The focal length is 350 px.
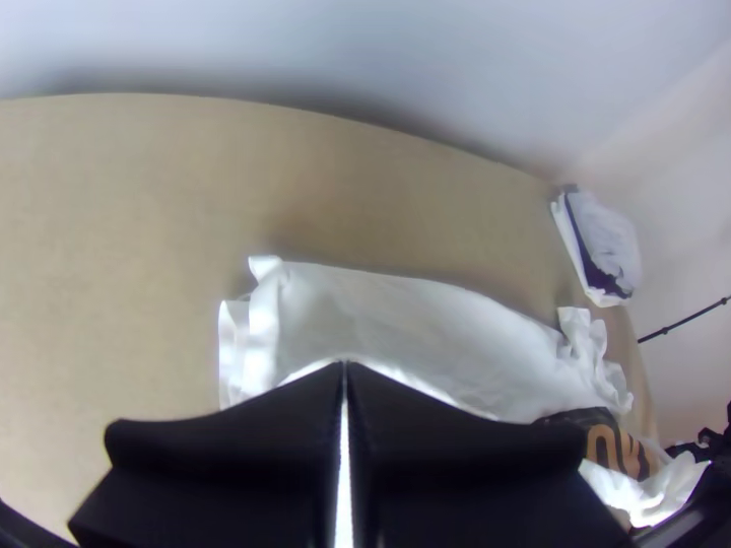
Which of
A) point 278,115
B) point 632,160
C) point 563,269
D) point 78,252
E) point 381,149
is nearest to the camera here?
point 78,252

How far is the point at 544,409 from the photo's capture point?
0.34 metres

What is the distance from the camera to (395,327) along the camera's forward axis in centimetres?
28.3

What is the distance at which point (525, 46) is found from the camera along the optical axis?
1.731ft

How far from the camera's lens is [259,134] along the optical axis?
296mm

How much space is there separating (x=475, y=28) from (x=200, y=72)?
461 mm

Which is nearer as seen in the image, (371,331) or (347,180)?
(371,331)

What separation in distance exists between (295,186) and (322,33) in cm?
31.9

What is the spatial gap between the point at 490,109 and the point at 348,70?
364 millimetres

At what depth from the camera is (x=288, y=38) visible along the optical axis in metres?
0.42

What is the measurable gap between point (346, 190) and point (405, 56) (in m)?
0.36

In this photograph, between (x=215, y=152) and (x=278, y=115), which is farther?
(x=278, y=115)

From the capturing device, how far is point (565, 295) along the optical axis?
1.644ft

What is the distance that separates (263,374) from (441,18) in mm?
572

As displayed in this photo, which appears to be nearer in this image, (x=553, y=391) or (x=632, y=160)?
(x=553, y=391)

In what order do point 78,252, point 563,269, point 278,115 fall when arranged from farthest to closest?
point 563,269, point 278,115, point 78,252

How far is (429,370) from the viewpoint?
0.922 ft

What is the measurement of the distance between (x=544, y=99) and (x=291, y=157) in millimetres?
714

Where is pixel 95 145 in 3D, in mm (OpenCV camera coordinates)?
(-210, -104, 202)

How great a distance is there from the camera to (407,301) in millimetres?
300

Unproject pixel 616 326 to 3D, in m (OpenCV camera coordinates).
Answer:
(0.558, 0.111, 0.623)

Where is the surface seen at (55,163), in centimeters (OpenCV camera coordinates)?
(-23.2, -8.6, 17.6)

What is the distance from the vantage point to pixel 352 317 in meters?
0.26
